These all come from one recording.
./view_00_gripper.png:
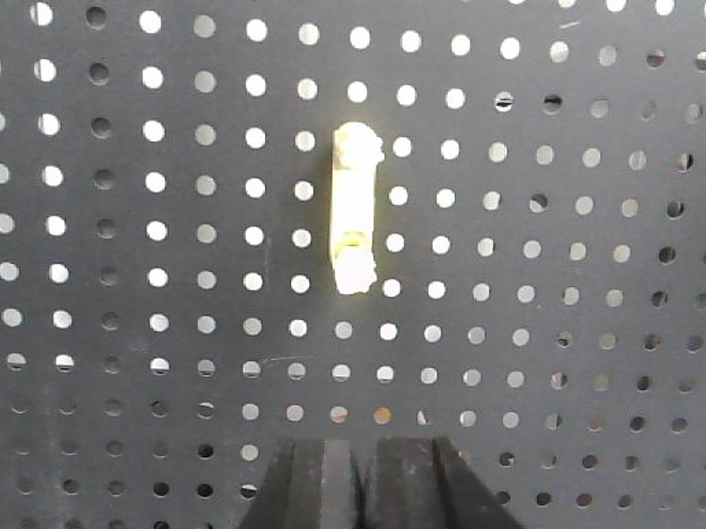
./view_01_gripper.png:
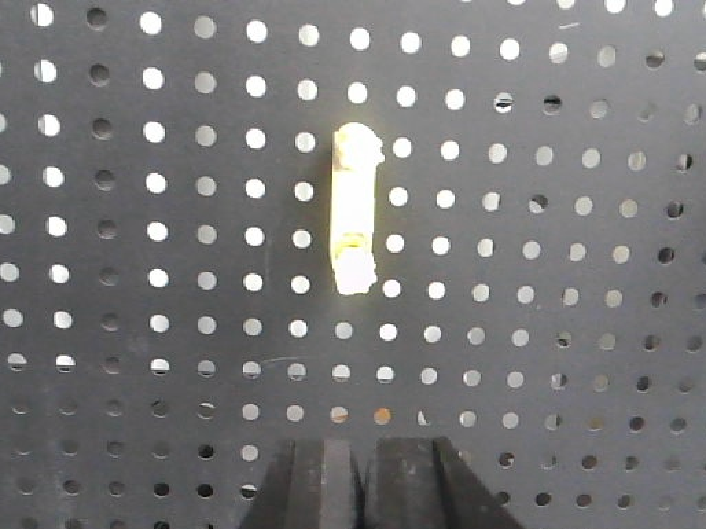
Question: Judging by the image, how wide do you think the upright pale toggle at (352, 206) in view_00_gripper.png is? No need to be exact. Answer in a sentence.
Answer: The upright pale toggle at (352, 206) in view_00_gripper.png is roughly 14 millimeters across.

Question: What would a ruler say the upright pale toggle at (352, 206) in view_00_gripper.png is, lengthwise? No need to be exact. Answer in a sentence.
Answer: In real life, the upright pale toggle at (352, 206) in view_00_gripper.png is about 56 millimeters long.

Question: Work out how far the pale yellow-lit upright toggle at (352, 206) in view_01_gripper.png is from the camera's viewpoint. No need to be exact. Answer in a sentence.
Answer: The pale yellow-lit upright toggle at (352, 206) in view_01_gripper.png appears at a camera distance of 210 millimeters.

